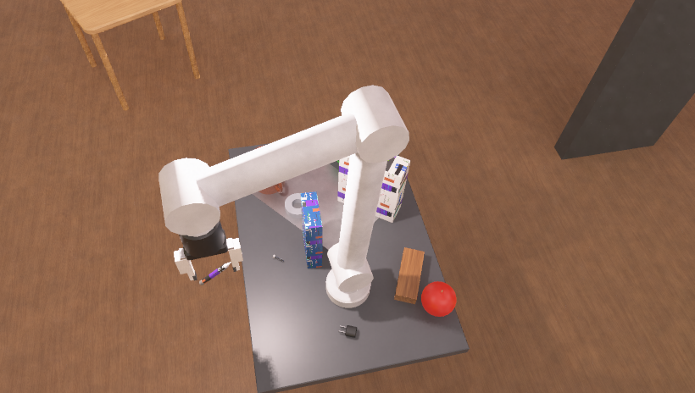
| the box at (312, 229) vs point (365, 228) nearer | point (365, 228) |
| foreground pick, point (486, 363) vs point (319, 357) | point (319, 357) |
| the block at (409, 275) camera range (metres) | 1.30 |
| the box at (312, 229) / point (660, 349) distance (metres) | 1.48 |
